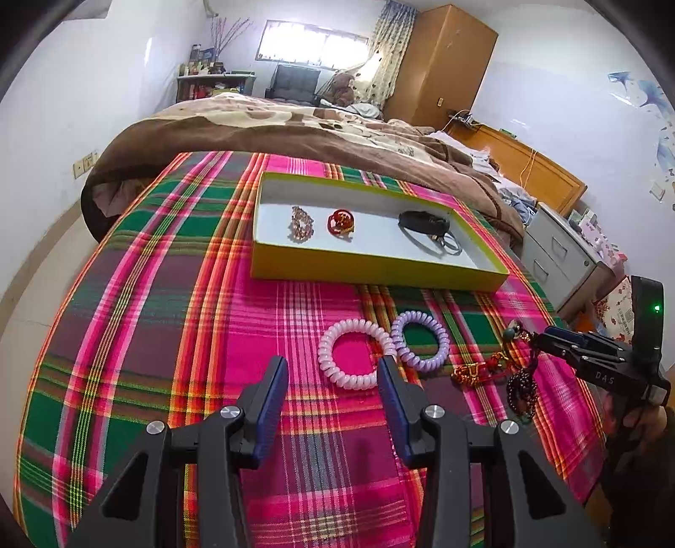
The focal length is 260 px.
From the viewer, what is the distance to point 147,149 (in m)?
0.501

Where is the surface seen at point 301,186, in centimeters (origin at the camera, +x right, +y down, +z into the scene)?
(-3.9, -13.0, 29.0)

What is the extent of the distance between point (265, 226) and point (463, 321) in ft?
0.697

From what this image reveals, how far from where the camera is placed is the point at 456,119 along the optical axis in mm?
1691

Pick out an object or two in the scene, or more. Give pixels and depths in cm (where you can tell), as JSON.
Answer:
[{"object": "purple coil band", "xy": [419, 340]}, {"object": "beaded bracelet", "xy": [301, 224]}, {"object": "pink coil band", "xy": [357, 354]}, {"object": "brown blanket", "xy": [295, 130], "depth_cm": 74.2}, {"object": "yellow-green tray", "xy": [371, 274], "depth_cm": 21.1}]

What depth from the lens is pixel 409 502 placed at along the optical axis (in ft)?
0.346

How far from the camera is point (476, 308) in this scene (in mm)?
245

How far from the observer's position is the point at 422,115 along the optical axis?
1.812m

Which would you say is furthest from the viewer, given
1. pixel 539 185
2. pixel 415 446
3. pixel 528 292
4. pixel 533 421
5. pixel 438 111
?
pixel 438 111

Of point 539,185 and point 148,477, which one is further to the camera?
point 539,185

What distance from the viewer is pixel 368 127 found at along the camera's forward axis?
1.221m

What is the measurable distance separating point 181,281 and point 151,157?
645mm

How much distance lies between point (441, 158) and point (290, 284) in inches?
55.61

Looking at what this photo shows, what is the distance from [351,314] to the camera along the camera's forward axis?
7.67 inches

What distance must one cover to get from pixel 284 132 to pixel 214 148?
250 millimetres

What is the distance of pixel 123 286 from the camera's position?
15.0 centimetres

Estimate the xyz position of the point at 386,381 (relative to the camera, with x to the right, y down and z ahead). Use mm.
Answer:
(21, 35, 99)
